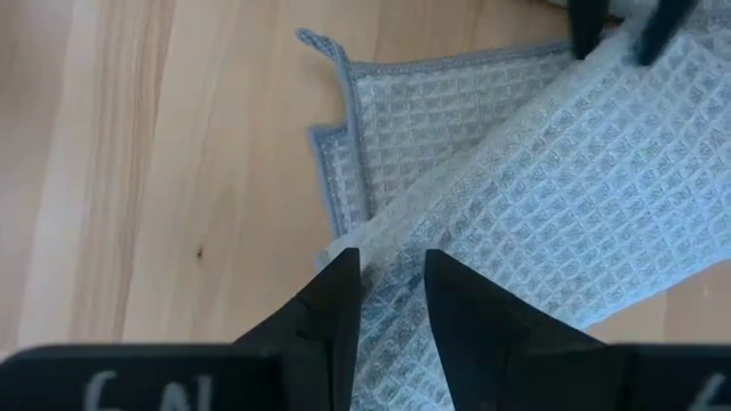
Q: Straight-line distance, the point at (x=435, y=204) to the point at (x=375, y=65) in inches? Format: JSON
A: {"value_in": 3.0}
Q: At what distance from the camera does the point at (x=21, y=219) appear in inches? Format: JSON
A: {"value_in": 6.7}
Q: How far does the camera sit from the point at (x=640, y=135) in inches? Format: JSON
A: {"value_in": 5.2}
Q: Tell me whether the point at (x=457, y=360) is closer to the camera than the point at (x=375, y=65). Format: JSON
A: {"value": true}
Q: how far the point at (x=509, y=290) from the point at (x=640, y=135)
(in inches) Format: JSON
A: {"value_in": 2.9}
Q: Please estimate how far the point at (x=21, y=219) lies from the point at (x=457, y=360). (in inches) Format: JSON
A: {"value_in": 7.9}
